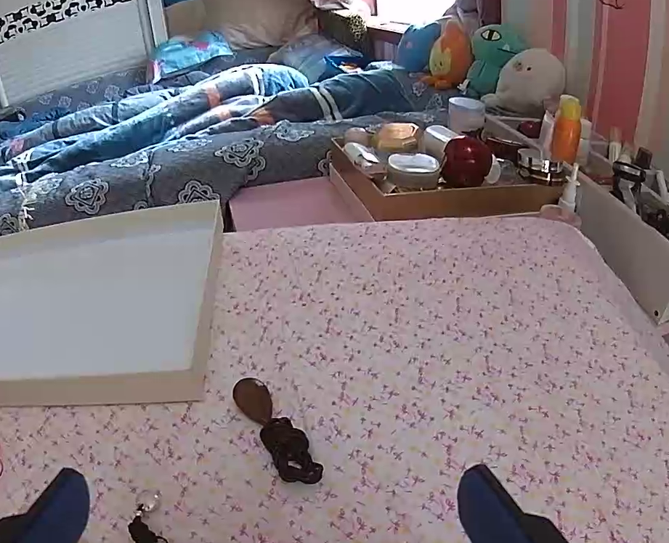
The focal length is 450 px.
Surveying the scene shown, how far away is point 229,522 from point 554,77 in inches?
39.84

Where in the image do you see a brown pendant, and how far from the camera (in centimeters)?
(256,402), 28.0 centimeters

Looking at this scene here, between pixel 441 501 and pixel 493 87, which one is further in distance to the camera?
pixel 493 87

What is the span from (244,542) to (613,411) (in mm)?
274

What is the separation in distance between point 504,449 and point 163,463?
21.7 centimetres

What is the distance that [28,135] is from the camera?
1.275 metres

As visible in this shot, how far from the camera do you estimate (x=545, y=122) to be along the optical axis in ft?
2.238

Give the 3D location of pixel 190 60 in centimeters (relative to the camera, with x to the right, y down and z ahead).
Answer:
(-66.3, -106.9, 196.5)

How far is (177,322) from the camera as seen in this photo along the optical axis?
1.145ft

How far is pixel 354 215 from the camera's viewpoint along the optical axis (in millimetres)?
664

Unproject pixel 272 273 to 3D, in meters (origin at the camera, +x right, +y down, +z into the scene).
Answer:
(-0.056, 0.001, 0.404)

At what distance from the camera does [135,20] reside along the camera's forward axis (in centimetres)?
205.2

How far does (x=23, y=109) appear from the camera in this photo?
1.900 meters

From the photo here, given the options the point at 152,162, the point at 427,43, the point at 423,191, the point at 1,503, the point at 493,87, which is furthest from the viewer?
the point at 427,43

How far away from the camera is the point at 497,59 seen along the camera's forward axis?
0.983 metres

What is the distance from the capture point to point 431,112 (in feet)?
2.953

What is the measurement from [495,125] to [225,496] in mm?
788

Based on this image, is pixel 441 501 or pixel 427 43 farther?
pixel 427 43
